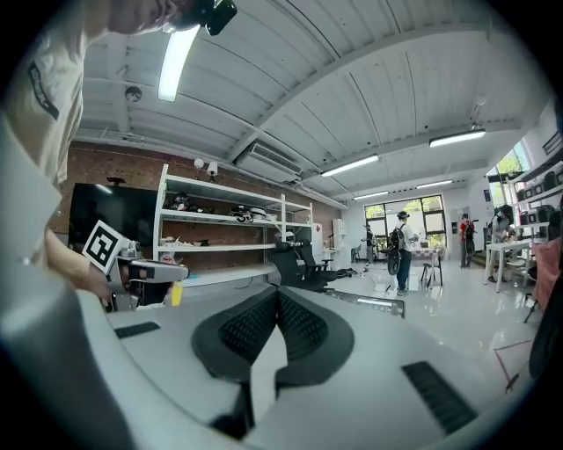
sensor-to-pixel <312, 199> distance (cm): 457
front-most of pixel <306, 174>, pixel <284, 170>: pixel <284, 170>
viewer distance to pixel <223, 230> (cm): 234
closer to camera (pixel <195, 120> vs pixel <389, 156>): pixel <195, 120>
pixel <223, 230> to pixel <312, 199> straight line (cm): 326
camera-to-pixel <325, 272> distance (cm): 234
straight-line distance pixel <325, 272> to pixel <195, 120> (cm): 345
